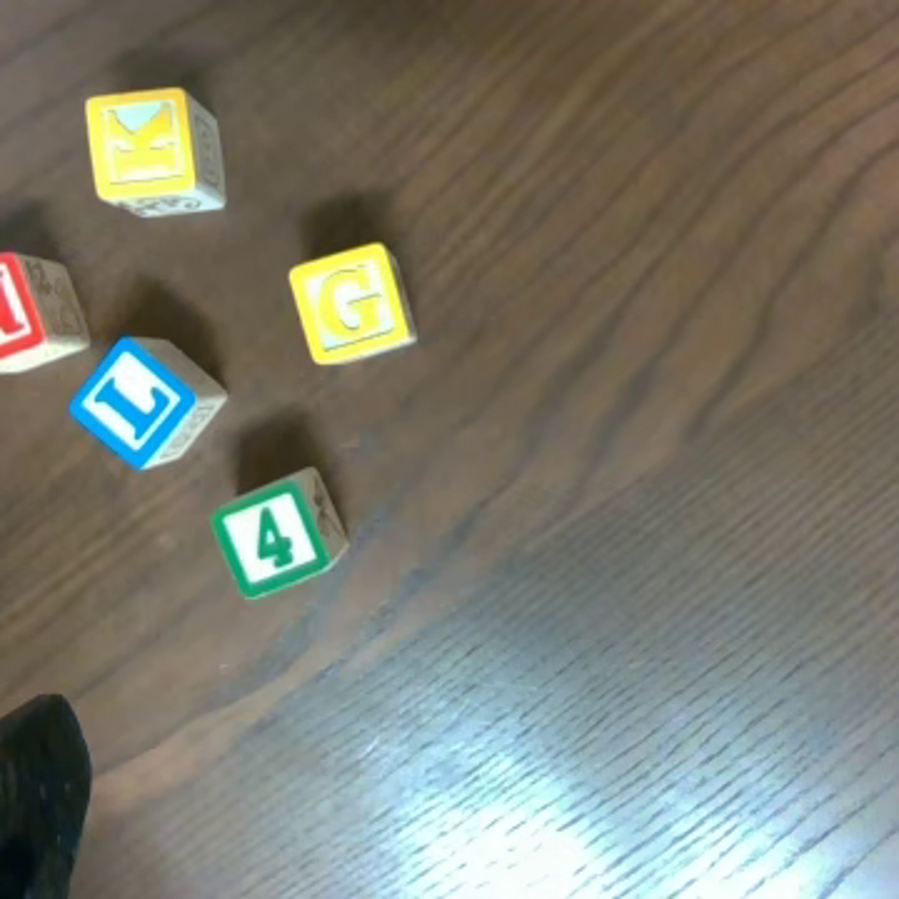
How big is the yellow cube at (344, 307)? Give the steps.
Actual size ≈ 3.1 cm
Endpoints: (303, 319), (401, 291)
Size in the image = √((401 − 303)² + (319 − 291)²) = 102 px
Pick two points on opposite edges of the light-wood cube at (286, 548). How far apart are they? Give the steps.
Actual size ≈ 3.2 cm
Endpoints: (259, 488), (302, 581)
Size in the image = √((302 − 259)² + (581 − 488)²) = 102 px
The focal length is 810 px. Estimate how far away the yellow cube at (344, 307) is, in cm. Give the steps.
Distance = focal length × actual size / size in the image = 810 × 3.1 / 102 = 24.6 cm
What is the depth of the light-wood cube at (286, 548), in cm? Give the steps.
Distance = focal length × actual size / size in the image = 810 × 3.2 / 102 = 25.4 cm
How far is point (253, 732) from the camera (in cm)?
28.8
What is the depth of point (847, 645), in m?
0.281
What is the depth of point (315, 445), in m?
0.279
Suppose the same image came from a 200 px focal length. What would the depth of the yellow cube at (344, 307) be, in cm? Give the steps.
Distance = focal length × actual size / size in the image = 200 × 3.1 / 102 = 6.1 cm
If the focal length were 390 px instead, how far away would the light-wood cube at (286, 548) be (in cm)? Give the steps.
Distance = focal length × actual size / size in the image = 390 × 3.2 / 102 = 12.2 cm
